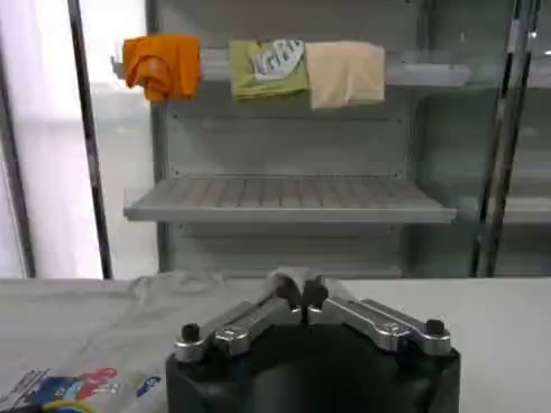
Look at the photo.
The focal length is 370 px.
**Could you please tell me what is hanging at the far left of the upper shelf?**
A folded orange cloth

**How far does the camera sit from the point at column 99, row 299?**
Close to 0.43 m.

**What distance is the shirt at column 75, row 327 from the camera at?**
It's roughly 0.38 m from the lens.

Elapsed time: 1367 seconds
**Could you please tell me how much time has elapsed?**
1367 seconds

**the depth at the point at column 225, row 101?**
About 1.29 m.

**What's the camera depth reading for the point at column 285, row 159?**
Its depth is about 1.34 m.

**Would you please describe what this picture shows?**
A robot gripper points toward a grey shelving unit with folded cloths draped over its upper shelf, with a light surface partly covered by grey fabric in front.

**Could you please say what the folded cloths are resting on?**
They are draped over the upper shelf of a grey shelving unit.

